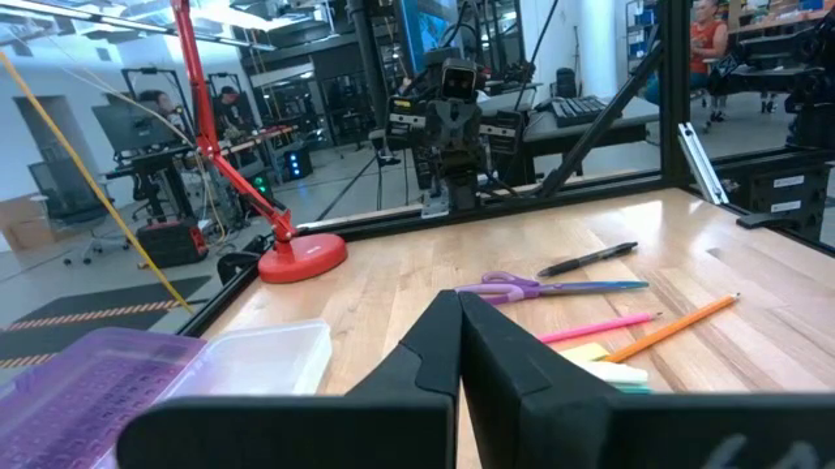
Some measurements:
(1) Suppose the scissors @ 502,288 were carried across to the other side of the gripper. Would the gripper then be to the right of it, as the camera sees it?
Solution: yes
(2) If the scissors @ 502,288 were removed, would the number of items to the left of the gripper, from the camera's view, go down?
Solution: no
